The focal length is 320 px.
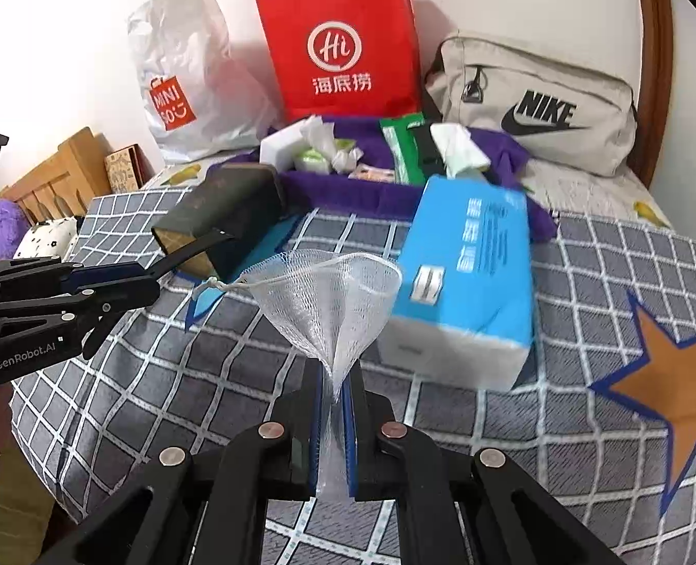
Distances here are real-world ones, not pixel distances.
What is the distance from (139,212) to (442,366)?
0.455 meters

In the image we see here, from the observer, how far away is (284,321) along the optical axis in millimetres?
127

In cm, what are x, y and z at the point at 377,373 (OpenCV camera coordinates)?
(1.9, 5.8, 19.8)

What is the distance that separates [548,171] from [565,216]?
0.131 meters

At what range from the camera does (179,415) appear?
0.190 m

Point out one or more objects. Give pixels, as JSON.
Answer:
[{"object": "white mesh drawstring pouch", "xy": [325, 292]}]

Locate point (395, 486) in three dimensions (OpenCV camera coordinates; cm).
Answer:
(1.2, 5.0, 6.5)

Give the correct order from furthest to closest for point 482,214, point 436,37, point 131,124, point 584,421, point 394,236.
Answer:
point 131,124 > point 436,37 > point 394,236 > point 482,214 > point 584,421

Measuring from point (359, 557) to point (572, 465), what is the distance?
12.7 centimetres

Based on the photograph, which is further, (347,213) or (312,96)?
(312,96)

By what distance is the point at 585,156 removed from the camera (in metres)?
0.345

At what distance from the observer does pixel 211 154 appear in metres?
0.509

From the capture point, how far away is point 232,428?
0.182 metres

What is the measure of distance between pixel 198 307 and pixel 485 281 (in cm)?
23.2

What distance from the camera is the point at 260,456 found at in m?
0.066

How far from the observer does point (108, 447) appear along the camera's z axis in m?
0.166

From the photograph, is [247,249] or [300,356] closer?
[300,356]

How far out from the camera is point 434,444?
0.238 ft
